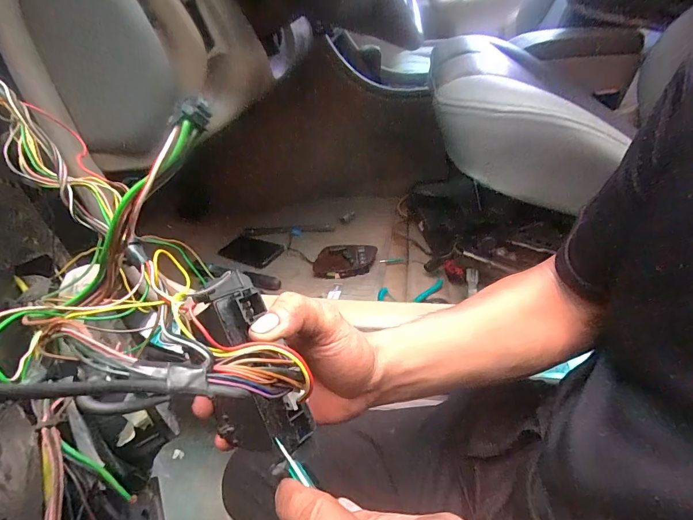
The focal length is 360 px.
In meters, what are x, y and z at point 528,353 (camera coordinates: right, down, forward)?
(0.158, 0.081, 0.316)

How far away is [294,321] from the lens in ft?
0.708

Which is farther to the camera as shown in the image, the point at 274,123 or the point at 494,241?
the point at 274,123

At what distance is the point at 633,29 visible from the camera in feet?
2.820

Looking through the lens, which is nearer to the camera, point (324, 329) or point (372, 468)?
point (324, 329)

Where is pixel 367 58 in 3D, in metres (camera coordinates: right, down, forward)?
(0.064, -0.615, 1.107)

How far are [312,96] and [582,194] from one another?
0.570m

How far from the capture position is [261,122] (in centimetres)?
75.0

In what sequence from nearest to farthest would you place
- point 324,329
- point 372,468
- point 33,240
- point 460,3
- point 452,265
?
point 324,329 < point 33,240 < point 372,468 < point 452,265 < point 460,3

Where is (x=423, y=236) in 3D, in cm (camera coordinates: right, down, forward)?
(18.1, -5.4, 84.8)

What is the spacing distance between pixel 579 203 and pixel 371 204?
56.4 centimetres

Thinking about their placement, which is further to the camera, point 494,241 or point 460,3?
point 460,3

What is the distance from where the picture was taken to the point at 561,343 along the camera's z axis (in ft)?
1.054

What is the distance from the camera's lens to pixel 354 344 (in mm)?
246

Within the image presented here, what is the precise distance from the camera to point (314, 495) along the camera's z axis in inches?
7.05

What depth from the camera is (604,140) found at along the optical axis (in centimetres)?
44.3

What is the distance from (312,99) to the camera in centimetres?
80.7

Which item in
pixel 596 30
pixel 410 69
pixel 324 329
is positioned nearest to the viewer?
pixel 324 329

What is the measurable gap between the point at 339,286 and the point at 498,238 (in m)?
0.325

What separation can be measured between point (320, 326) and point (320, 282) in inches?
21.44

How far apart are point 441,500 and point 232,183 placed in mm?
774

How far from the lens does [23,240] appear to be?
313 millimetres

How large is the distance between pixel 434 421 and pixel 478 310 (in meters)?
0.163
